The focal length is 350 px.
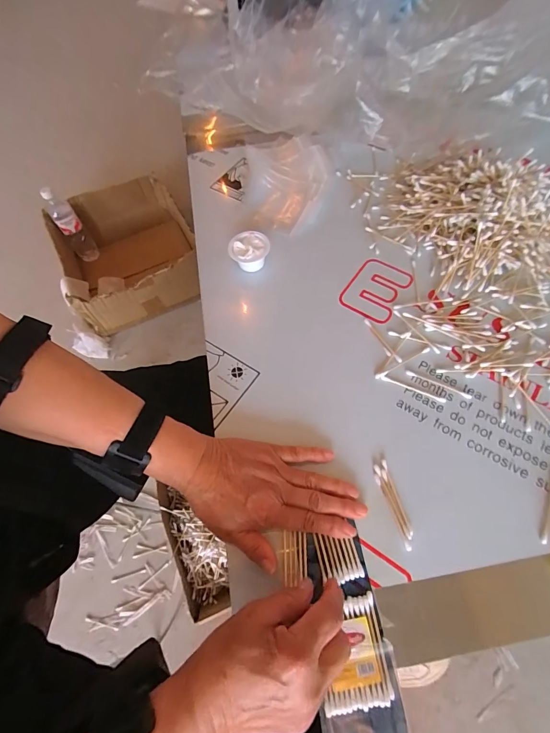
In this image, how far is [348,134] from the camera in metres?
0.576

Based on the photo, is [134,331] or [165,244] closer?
[134,331]

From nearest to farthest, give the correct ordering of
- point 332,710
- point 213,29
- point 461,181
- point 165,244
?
point 332,710, point 461,181, point 213,29, point 165,244

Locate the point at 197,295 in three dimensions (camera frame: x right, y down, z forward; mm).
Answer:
(-216, -196, 977)

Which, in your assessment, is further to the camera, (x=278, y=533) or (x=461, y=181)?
(x=461, y=181)

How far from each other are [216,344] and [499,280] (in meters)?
0.360

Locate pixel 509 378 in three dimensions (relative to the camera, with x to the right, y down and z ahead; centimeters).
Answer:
(25.7, 1.4, 37.9)

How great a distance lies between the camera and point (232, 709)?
8.53 inches

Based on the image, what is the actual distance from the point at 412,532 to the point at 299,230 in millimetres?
404

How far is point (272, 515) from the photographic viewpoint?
310mm

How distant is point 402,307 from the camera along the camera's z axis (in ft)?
1.413

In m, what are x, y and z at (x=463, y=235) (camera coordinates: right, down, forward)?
(0.243, -0.168, 0.449)

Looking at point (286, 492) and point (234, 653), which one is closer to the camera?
point (234, 653)

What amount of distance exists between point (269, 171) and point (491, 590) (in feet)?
1.914

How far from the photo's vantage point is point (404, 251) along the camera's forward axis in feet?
1.555

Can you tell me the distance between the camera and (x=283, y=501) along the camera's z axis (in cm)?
31.7

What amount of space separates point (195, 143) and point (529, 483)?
0.702m

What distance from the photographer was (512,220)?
42.6cm

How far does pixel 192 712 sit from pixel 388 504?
217 mm

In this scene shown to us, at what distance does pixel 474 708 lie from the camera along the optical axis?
0.583 meters

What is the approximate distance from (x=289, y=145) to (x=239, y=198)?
0.115 meters

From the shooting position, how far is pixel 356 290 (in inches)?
17.79

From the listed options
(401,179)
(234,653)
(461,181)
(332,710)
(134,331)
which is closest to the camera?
(234,653)
